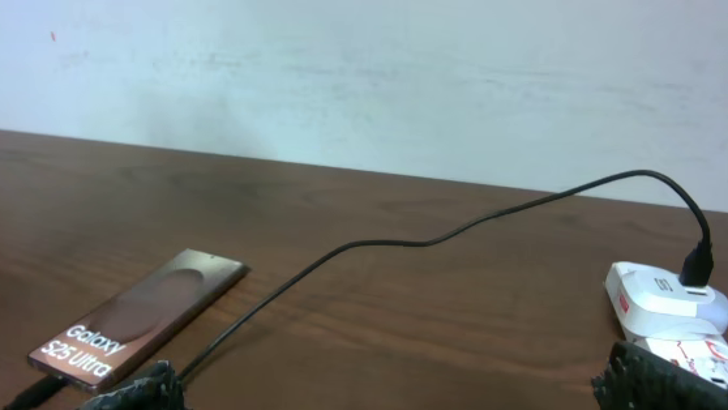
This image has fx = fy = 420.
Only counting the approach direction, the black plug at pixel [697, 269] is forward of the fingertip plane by 197 mm.
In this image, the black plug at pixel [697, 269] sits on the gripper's right.
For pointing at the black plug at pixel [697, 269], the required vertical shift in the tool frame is down.
